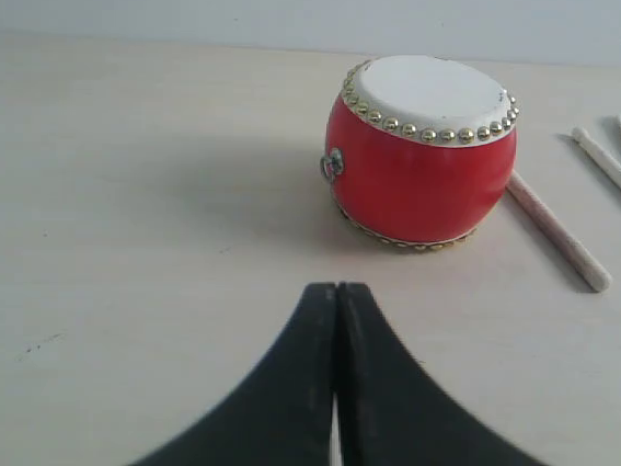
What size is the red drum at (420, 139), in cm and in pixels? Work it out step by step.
Actual size ≈ 14.6 cm
Edge pixels: (395, 243), (441, 59)
Size in pixels = √((441 − 395)² + (243 − 59)²) = 190 px
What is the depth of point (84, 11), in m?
0.636
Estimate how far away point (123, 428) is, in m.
0.273
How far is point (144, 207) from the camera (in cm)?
41.0
